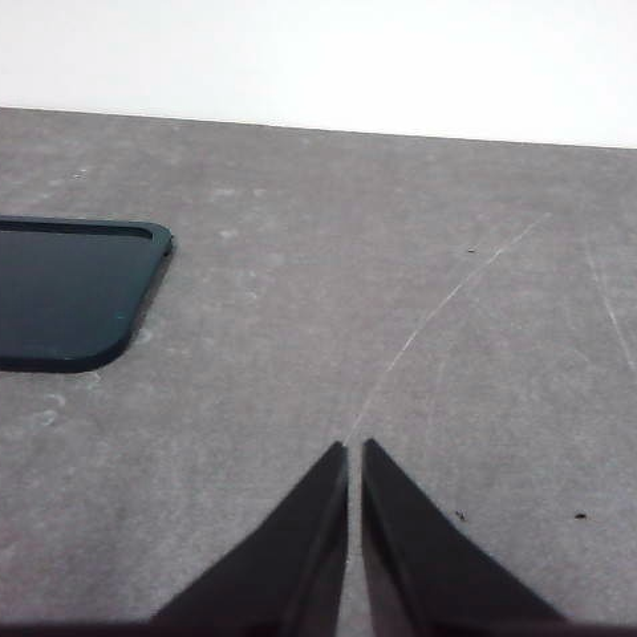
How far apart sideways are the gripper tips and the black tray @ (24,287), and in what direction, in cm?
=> 19.8 centimeters to the left
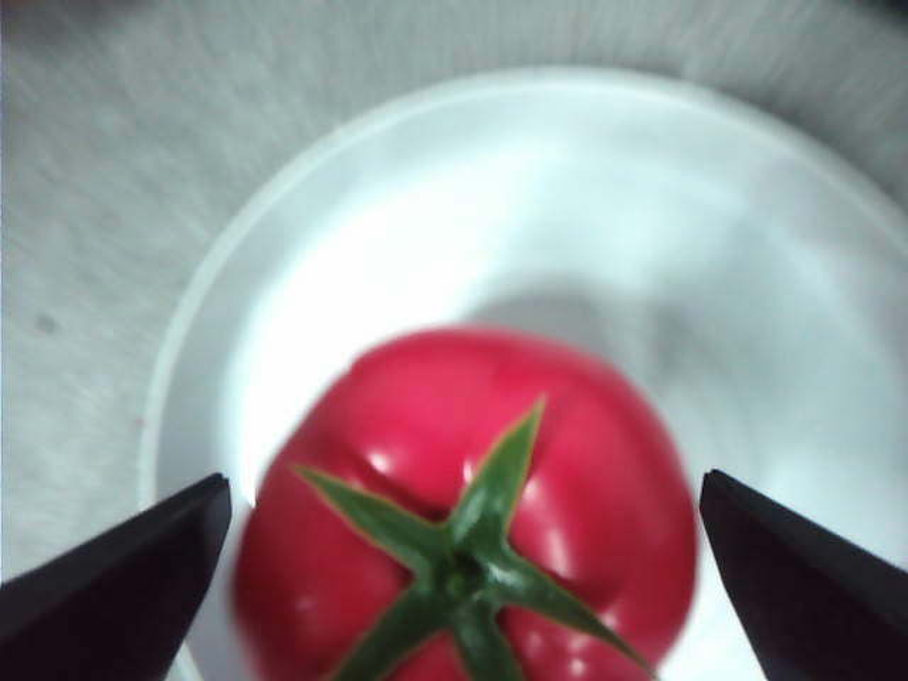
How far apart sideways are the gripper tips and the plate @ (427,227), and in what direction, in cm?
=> 1.0 centimeters to the left
